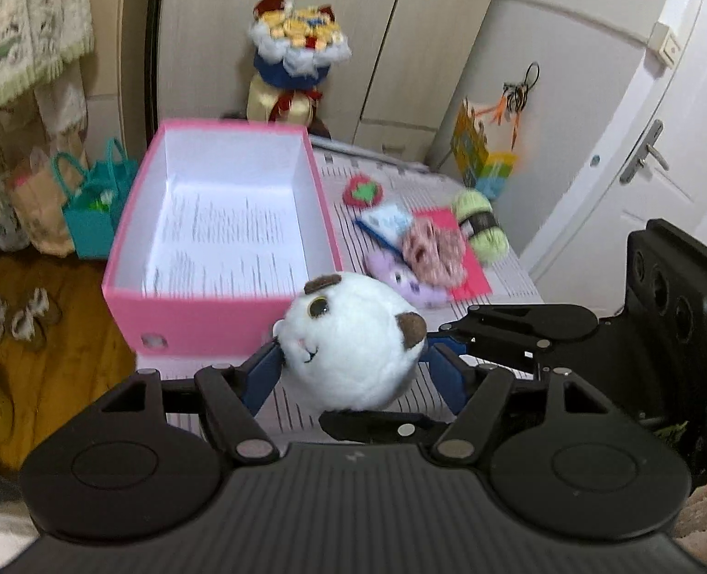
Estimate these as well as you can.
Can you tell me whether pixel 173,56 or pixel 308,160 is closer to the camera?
pixel 308,160
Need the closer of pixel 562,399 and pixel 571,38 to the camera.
pixel 562,399
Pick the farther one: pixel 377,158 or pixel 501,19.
pixel 501,19
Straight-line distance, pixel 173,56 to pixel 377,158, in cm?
71.3
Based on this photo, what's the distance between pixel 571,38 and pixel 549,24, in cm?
11.7
